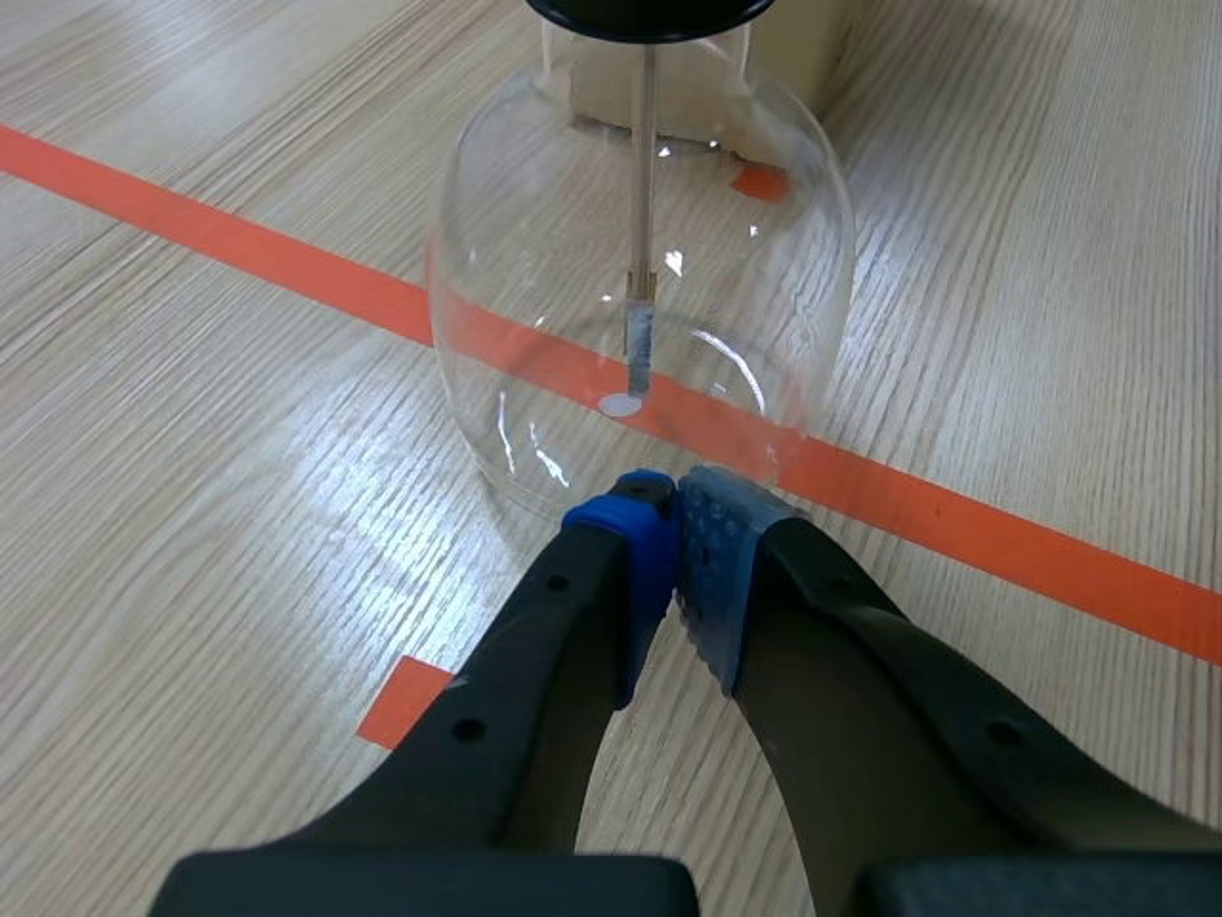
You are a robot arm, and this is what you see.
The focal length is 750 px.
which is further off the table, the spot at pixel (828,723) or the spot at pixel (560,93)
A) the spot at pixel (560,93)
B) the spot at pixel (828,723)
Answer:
A
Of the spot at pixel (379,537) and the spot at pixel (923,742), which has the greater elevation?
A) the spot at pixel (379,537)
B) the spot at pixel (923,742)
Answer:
B
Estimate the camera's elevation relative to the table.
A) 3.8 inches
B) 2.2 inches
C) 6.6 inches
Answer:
C
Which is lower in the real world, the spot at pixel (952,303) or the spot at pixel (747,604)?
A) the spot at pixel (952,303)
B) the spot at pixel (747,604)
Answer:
A
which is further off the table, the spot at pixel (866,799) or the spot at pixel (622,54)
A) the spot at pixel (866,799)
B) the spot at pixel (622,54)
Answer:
B
